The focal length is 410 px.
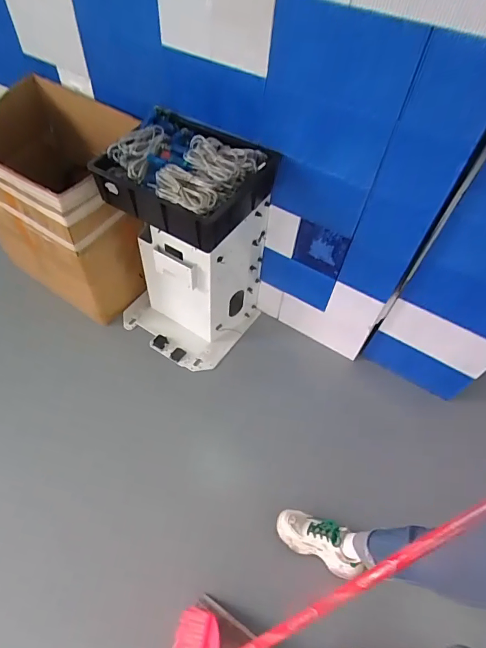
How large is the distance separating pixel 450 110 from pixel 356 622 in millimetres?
1139

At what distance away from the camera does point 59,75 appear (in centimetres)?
132.2

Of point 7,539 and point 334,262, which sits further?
point 334,262

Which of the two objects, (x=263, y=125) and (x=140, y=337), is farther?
(x=140, y=337)

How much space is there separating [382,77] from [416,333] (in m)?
0.679

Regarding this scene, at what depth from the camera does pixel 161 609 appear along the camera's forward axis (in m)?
0.926

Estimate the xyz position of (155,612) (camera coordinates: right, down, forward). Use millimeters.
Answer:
(-217, 713, 916)

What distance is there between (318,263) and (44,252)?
83.8 cm

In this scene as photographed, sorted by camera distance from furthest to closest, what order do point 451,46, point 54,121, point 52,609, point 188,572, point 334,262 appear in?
1. point 54,121
2. point 334,262
3. point 188,572
4. point 52,609
5. point 451,46

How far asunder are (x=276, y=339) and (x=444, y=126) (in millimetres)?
766

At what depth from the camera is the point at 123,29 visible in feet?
3.491

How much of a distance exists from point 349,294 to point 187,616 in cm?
94.5

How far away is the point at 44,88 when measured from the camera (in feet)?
4.224

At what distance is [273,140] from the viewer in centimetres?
104.4

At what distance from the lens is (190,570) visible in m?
1.001

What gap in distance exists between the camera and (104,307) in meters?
1.377

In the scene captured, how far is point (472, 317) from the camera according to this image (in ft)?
3.574

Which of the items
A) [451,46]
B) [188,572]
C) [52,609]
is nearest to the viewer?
[451,46]

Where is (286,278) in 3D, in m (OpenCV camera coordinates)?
(0.123, -0.128, 1.325)

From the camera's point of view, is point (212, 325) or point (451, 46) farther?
point (212, 325)

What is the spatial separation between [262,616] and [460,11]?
48.11 inches

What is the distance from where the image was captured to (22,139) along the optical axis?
132.0cm

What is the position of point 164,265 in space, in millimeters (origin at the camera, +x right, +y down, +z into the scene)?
(-235, -160, 1199)
